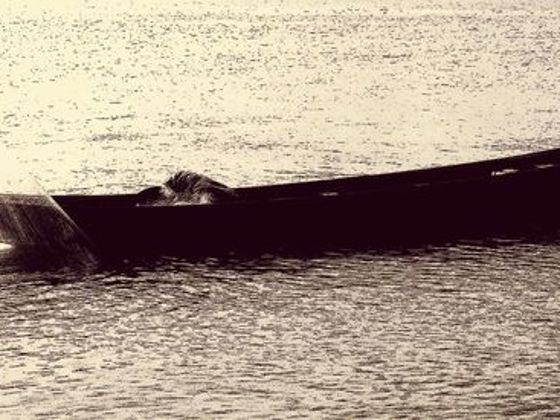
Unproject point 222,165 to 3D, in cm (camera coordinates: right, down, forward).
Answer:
(-88, -67, 2560)

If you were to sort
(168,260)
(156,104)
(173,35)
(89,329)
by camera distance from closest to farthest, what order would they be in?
1. (89,329)
2. (168,260)
3. (156,104)
4. (173,35)

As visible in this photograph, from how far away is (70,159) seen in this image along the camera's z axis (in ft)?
86.0

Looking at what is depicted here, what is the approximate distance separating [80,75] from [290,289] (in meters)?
27.9

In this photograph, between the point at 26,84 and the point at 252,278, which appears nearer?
the point at 252,278

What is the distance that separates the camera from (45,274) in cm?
1765

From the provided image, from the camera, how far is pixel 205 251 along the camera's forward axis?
1861 centimetres

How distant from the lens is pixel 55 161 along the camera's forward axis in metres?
26.0

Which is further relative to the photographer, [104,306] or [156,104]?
[156,104]

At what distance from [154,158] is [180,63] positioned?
22332 millimetres

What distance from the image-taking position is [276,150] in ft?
89.8

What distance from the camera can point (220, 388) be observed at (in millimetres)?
13482

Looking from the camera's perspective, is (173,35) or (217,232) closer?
(217,232)

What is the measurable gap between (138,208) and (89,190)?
16.2 ft

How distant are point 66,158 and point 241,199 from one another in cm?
792

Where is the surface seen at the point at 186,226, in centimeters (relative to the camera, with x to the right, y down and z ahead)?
(-102, 18, 1845)

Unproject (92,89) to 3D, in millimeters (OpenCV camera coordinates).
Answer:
(-4392, -2823, 39558)

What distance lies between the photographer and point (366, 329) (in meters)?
15.4

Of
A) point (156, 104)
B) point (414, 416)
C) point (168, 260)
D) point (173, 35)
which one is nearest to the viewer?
point (414, 416)

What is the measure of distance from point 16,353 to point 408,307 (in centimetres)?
385

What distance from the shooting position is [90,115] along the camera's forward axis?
33.2 meters

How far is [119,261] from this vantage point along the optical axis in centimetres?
1815

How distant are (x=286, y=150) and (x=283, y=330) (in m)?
12.2
